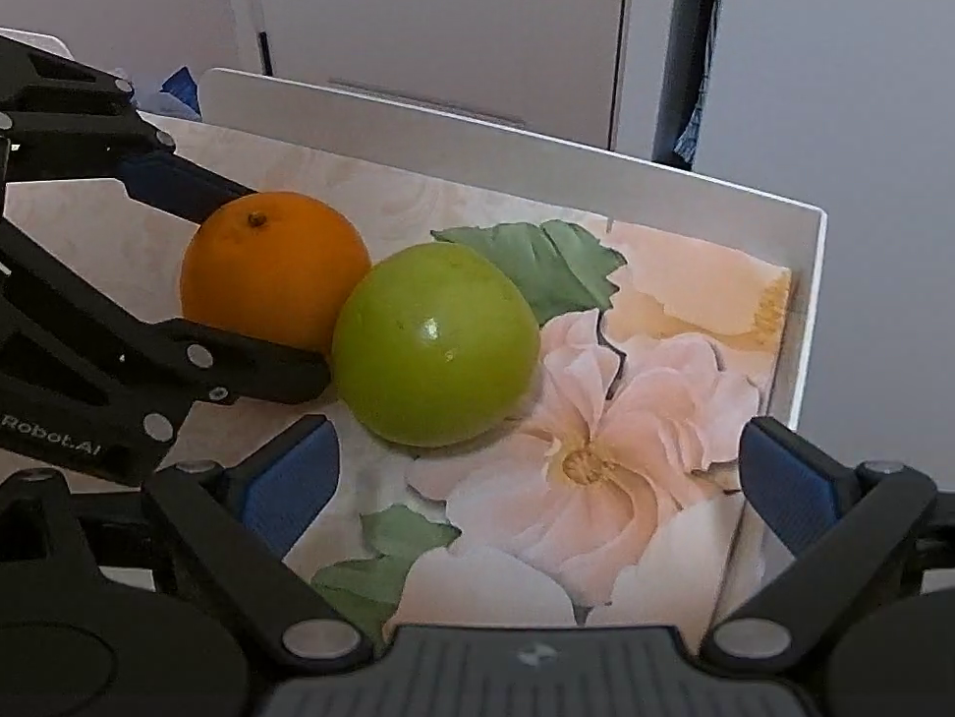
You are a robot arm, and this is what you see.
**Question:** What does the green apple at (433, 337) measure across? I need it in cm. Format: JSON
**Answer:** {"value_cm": 5}

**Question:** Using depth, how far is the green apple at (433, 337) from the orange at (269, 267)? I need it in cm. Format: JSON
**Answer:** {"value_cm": 5}

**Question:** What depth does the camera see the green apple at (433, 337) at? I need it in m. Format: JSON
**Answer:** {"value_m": 0.18}

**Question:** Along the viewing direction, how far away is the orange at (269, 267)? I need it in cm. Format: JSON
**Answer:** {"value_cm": 19}

